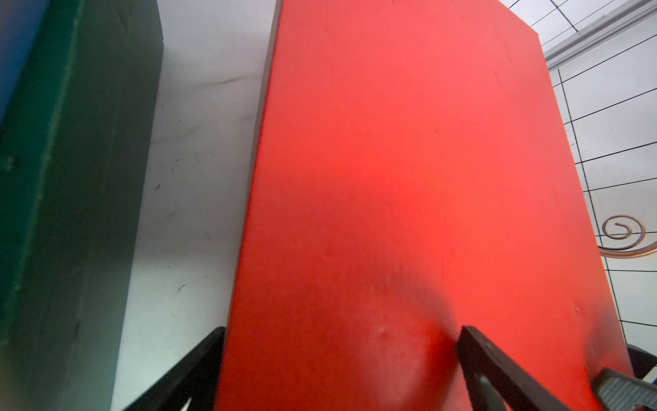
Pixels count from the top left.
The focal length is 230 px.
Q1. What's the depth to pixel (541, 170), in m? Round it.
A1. 0.17 m

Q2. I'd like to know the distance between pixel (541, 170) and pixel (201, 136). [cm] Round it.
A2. 26 cm

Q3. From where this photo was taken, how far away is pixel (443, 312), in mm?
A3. 94 mm

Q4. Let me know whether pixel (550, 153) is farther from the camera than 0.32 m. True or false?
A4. false

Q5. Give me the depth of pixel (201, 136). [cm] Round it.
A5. 19 cm

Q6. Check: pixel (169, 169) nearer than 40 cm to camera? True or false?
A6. true

